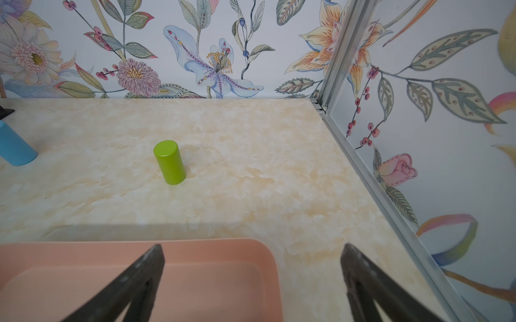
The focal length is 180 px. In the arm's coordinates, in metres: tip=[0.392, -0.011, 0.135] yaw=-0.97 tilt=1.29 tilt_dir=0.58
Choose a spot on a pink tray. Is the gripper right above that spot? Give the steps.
Pink tray: pixel (219, 283)
Going straight down, the gripper lands at: (243, 306)
Gap right in the image: about -0.026 m
Gap up in the image: about 0.017 m
Image right, in the arm's axes = (cos(yaw), sin(yaw)) = (cos(-0.97), sin(-0.97)) = (0.565, -0.825)
Image up, in the arm's axes = (-sin(yaw), cos(yaw)) = (0.825, 0.565)
Move = gap right * image right + gap up * image up = -0.026 * (0.565, -0.825) + 0.017 * (0.825, 0.565) = (-0.001, 0.031) m
New position = tip + move = (0.392, -0.011) + (-0.001, 0.031) = (0.391, 0.020) m
Length of the move = sqrt((-0.001)^2 + 0.031^2) = 0.031 m
Lined up (within 0.02 m)? 0.031 >= 0.02, so no
